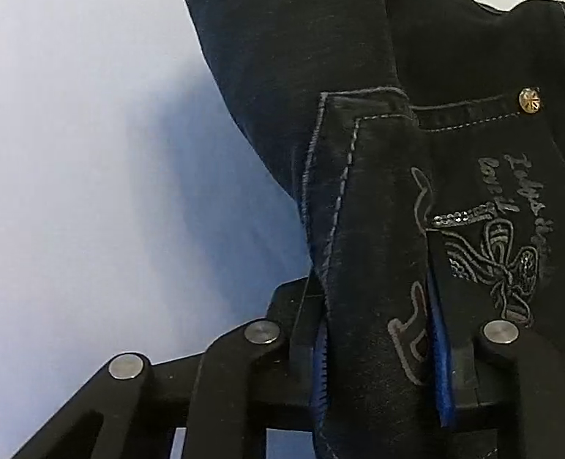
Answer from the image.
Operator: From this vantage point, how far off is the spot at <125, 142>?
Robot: Approximately 26.6 cm
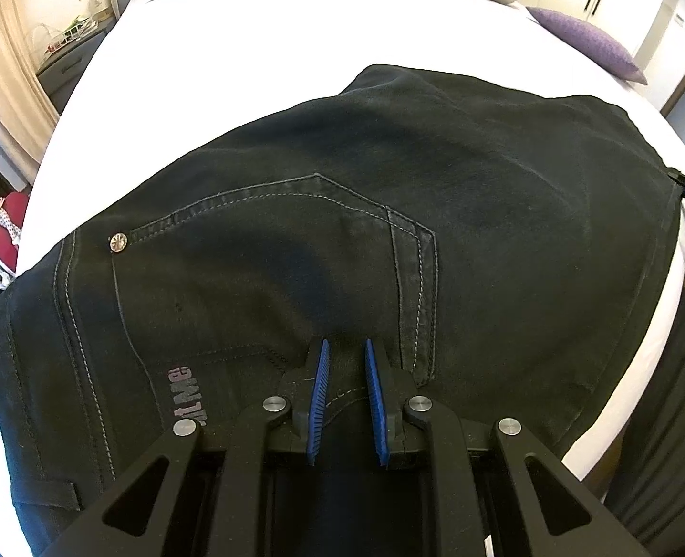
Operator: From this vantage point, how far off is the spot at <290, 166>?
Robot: Approximately 13.8 cm
